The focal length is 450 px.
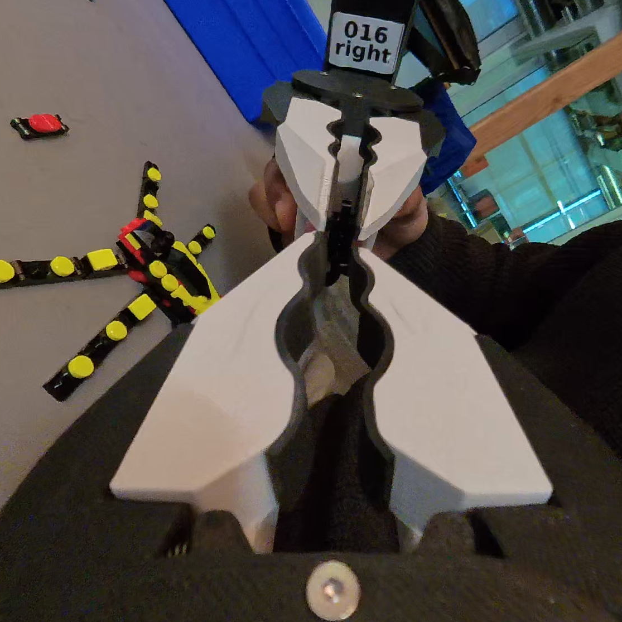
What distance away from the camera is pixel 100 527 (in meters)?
0.064

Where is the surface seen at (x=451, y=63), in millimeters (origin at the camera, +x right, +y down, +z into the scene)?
(508, -899, 1535)

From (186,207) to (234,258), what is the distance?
0.152ft

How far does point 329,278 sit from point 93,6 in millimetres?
300

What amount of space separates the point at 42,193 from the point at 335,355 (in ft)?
0.769

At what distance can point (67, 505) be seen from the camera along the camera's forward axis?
0.218ft

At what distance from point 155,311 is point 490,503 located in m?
0.191

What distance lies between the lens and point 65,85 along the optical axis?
0.246 metres

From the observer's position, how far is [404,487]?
0.071m

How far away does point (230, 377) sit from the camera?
0.085 m

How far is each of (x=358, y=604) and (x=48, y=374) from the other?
0.492 feet

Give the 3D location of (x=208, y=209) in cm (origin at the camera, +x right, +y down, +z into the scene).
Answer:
(-7.0, -7.3, 31.5)

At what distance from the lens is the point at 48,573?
6.0 centimetres

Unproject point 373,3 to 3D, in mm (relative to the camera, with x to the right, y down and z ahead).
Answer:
(33, -163, 224)

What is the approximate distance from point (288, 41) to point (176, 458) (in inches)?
17.56

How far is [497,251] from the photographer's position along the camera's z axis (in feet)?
1.313

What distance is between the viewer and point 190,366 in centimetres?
8.8

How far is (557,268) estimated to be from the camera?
0.356 meters
